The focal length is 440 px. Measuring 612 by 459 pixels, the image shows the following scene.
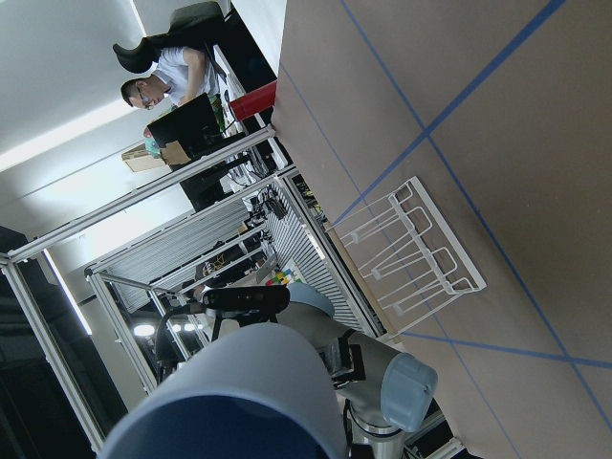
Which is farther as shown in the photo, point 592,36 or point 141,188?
point 141,188

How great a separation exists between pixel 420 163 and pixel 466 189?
0.105 m

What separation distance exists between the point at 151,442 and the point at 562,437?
0.857 meters

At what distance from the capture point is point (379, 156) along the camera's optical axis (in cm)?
87.3

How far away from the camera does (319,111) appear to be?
1033 mm

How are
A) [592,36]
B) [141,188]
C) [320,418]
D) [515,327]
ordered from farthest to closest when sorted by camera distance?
[141,188] > [515,327] > [592,36] > [320,418]

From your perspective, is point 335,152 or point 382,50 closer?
point 382,50

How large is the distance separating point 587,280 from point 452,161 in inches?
9.41

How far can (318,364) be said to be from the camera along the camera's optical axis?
0.572 ft

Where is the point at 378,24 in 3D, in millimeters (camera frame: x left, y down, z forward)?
(-106, -299, 648)

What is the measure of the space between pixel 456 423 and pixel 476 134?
1050mm

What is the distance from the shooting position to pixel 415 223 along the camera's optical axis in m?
0.878

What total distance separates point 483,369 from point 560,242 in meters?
0.498

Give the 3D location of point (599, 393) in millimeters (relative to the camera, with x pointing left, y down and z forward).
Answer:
(-414, 234, 621)

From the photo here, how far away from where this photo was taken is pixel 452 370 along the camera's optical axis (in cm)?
111.9

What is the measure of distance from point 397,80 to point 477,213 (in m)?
0.237

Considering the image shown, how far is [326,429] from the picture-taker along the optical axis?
5.16 inches

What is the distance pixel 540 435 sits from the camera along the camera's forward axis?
856 millimetres

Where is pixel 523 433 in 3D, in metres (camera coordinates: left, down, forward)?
(-0.457, 0.433, 0.925)

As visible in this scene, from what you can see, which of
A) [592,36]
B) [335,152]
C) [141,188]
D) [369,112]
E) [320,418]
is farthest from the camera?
[141,188]

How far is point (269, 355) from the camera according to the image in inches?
6.11

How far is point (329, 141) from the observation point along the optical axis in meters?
1.074

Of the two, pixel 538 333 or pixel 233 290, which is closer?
pixel 233 290
